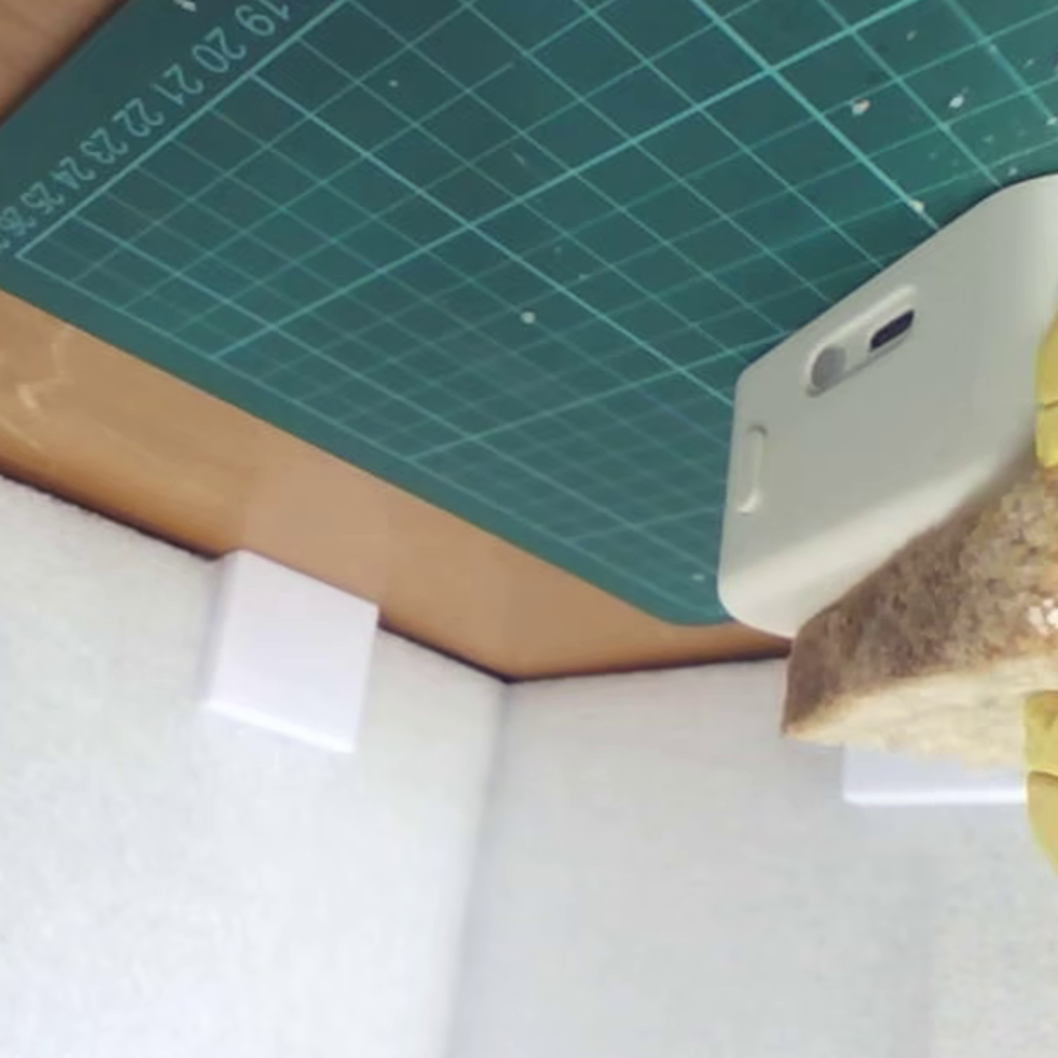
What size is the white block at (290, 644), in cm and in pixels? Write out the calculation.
True size ≈ 6.6 cm
Edge pixels: (265, 728), (310, 579)
Apparent size = √((310 - 265)² + (728 - 579)²) = 156 px
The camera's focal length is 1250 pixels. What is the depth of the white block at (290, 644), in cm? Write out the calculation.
Depth = focal length × true size / apparent size = 1250 × 6.6 / 156 = 52.9 cm
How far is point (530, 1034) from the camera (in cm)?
54.3
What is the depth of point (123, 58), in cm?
25.1
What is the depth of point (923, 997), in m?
0.433
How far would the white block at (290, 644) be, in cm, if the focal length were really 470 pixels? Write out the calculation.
Depth = focal length × true size / apparent size = 470 × 6.6 / 156 = 19.9 cm
